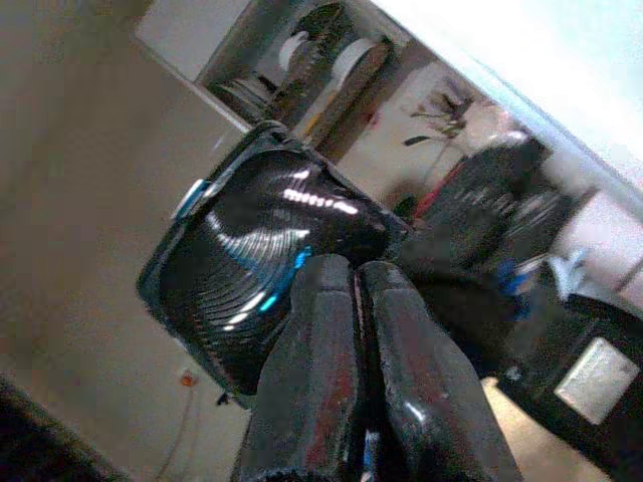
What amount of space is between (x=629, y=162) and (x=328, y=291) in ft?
0.985

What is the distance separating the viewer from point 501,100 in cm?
30.7

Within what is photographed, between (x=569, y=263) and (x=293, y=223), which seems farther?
(x=293, y=223)

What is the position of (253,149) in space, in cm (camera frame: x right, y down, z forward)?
(-14.7, -19.3, 89.2)

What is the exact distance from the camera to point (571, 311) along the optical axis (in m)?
0.411

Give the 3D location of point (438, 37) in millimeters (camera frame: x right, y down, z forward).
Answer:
(85, -143, 290)

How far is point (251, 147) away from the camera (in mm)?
894

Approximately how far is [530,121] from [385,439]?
0.312m

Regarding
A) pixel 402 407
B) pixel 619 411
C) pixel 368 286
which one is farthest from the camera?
pixel 619 411

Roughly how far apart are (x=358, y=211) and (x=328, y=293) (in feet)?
2.461

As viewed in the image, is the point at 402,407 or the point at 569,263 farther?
the point at 569,263

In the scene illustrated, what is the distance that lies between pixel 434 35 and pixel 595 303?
0.318 m

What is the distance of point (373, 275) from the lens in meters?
0.087

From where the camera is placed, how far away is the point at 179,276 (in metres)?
0.936

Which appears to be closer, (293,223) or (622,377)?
(622,377)

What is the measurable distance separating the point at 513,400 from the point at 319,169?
23.02 inches

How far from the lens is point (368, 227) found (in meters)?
0.803

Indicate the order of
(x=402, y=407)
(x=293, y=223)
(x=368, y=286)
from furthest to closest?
(x=293, y=223)
(x=368, y=286)
(x=402, y=407)

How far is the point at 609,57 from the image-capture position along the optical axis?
0.715 feet

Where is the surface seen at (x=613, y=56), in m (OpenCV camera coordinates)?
(0.157, -0.096, 0.215)

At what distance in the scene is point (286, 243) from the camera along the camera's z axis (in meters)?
0.845

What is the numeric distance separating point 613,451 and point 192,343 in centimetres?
76.9

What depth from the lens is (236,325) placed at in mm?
858
